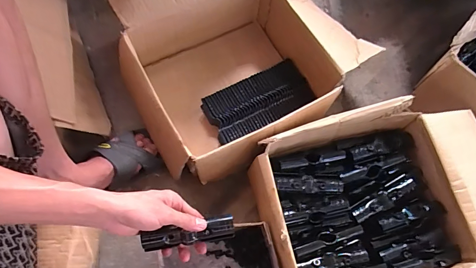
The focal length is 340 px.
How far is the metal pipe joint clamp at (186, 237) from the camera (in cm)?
48.5
